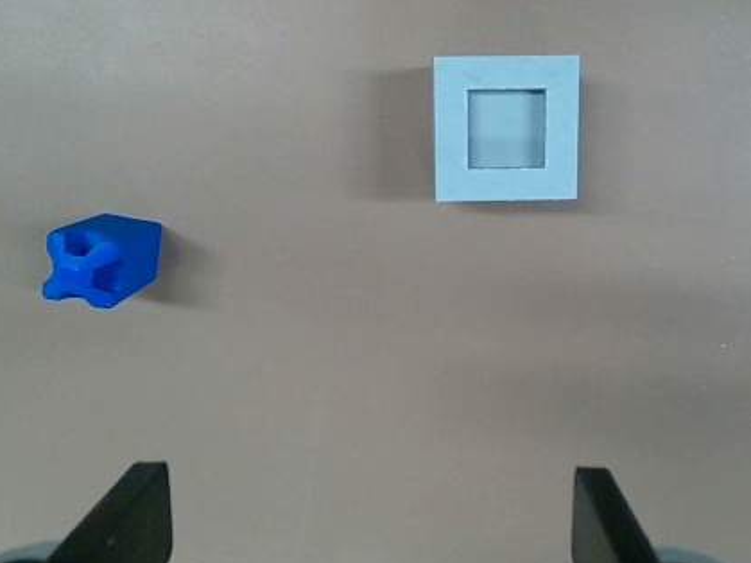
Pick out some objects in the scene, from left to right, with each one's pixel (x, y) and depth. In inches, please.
1. blue plastic block: [103, 260]; 17.2 in
2. blue plastic block: [506, 128]; 17.5 in

